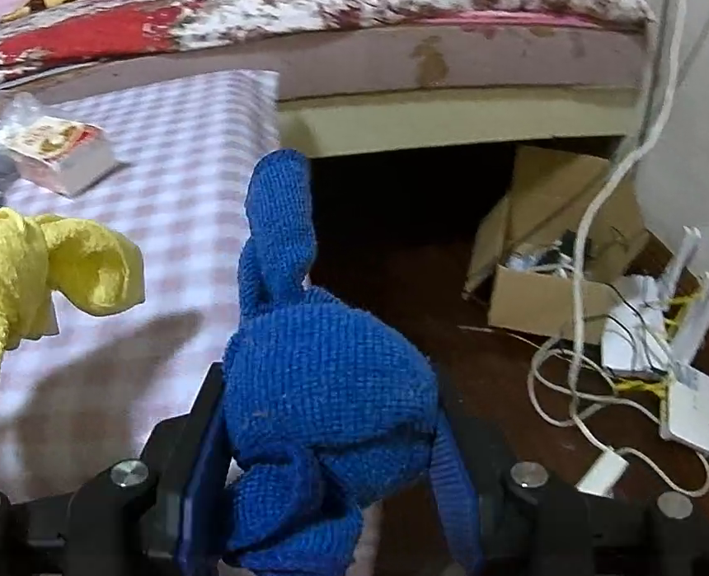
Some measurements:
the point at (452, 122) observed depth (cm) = 75.4
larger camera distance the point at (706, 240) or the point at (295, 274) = point at (706, 240)
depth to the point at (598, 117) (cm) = 80.0
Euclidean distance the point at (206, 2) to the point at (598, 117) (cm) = 68.2
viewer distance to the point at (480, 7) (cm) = 66.1
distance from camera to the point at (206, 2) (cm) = 60.5
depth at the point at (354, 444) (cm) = 8.9
